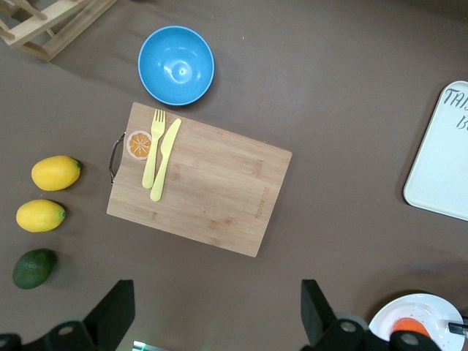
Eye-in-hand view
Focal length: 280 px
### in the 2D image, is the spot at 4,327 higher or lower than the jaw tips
In the 2D image, the spot at 4,327 appears lower than the jaw tips.

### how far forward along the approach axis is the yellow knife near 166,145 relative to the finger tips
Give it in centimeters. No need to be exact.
Approximately 41 centimeters.

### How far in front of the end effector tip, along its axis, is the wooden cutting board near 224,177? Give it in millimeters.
418 millimeters or so.

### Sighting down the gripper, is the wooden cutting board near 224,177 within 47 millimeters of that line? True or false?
True.

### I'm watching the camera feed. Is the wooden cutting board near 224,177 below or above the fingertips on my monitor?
In the 2D image, the wooden cutting board near 224,177 is above the fingertips.

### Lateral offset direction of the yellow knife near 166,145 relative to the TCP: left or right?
Left, judging by the image.

